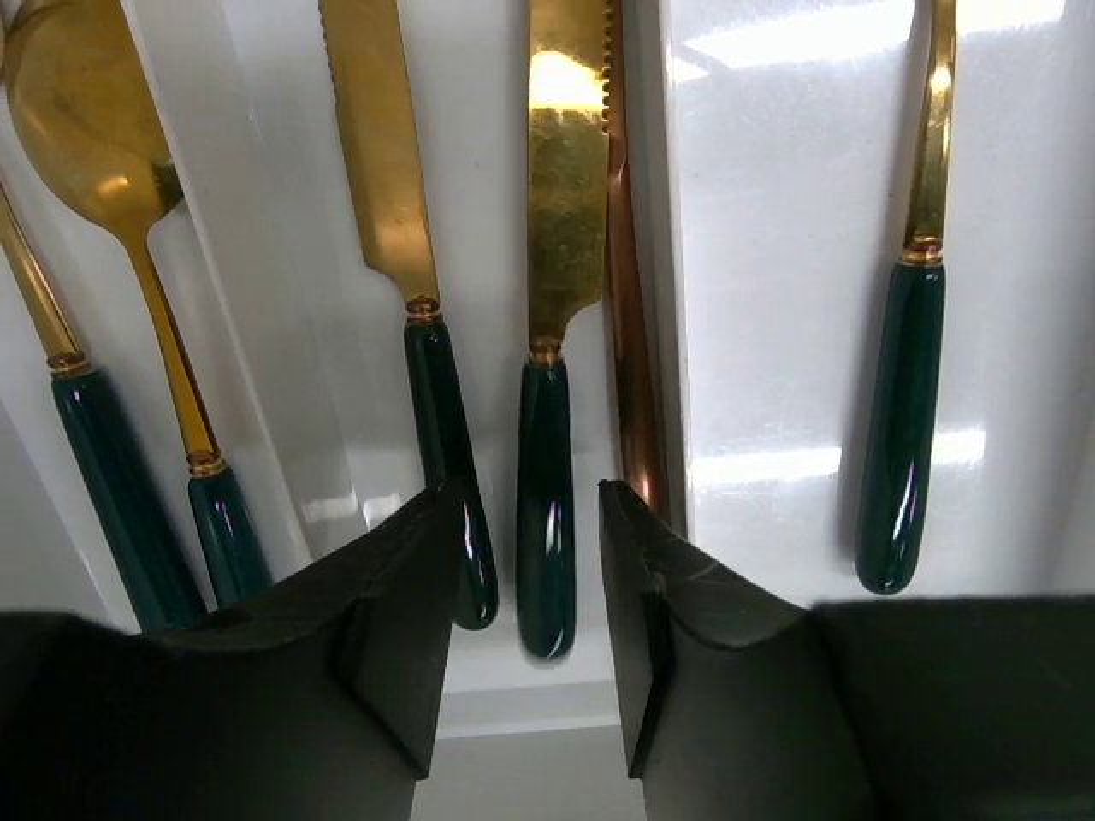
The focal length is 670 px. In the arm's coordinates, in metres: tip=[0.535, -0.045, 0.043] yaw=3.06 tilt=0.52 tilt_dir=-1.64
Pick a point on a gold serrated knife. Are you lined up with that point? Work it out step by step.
Gold serrated knife: pixel (373, 110)
Spot straight below the gripper: (526, 492)
Error right in the picture ~ -0.027 m
Error up in the picture ~ 0.078 m
Picture right, in the arm's axes = (cos(yaw), sin(yaw)) = (cos(3.06), sin(3.06)) = (-0.997, 0.082)
Picture up, in the arm's axes = (-sin(yaw), cos(yaw)) = (-0.082, -0.997)
Move = error right * picture right + error up * picture up = -0.027 * (-0.997, 0.082) + 0.078 * (-0.082, -0.997) = (0.021, -0.080) m
Target = tip + move = (0.535, -0.045) + (0.021, -0.080) = (0.556, -0.125) m
Length of the move = sqrt(0.021**2 + (-0.080)**2) = 0.083 m
Lined up (within 0.02 m)? 0.083 >= 0.02, so no
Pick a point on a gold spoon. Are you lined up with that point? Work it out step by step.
Gold spoon: pixel (86, 118)
Spot straight below the gripper: (526, 492)
Error right in the picture ~ -0.083 m
Error up in the picture ~ 0.078 m
Picture right, in the arm's axes = (cos(yaw), sin(yaw)) = (cos(3.06), sin(3.06)) = (-0.997, 0.082)
Picture up, in the arm's axes = (-sin(yaw), cos(yaw)) = (-0.082, -0.997)
Move = error right * picture right + error up * picture up = -0.083 * (-0.997, 0.082) + 0.078 * (-0.082, -0.997) = (0.076, -0.085) m
Target = tip + move = (0.535, -0.045) + (0.076, -0.085) = (0.611, -0.130) m
Length of the move = sqrt(0.076**2 + (-0.085)**2) = 0.114 m
Lined up (within 0.02 m)? 0.114 >= 0.02, so no
